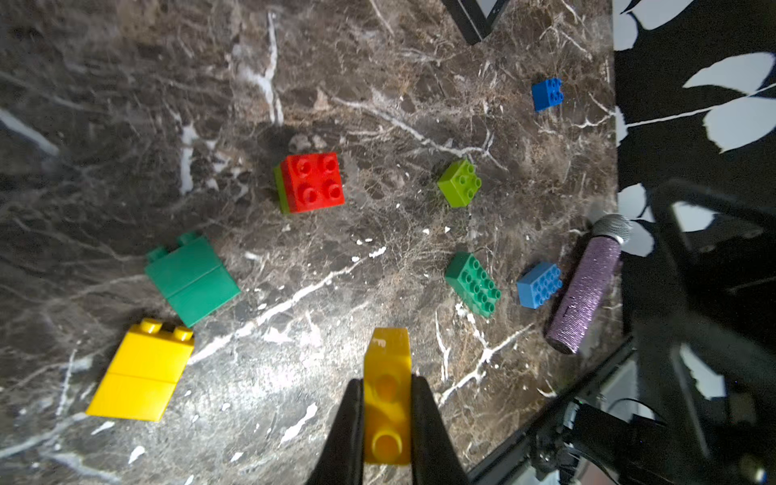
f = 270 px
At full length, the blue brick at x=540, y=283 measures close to 0.068 m.
